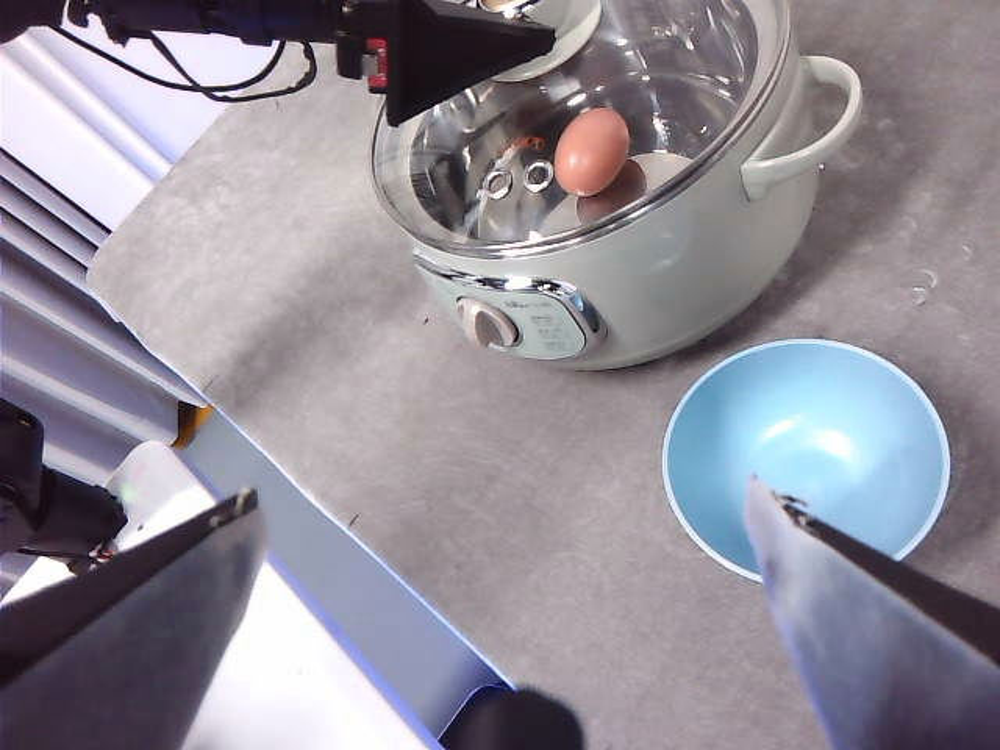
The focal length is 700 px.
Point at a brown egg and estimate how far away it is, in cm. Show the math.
Position in the image: (591, 149)
Opposite edges: (570, 193), (612, 111)
Span in pixels = sqrt((612 - 570)**2 + (193 - 111)**2) = 92 px
Physical span ~ 5.4 cm
Distance from the camera = focal length * physical span / span in pixels = 700 * 5.4 / 92 = 41.1 cm
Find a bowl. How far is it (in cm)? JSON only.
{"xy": [821, 417], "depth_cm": 36.1}
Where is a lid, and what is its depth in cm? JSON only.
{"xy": [466, 175], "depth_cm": 47.3}
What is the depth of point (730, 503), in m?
0.36
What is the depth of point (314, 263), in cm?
62.8
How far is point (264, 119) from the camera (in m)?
0.79
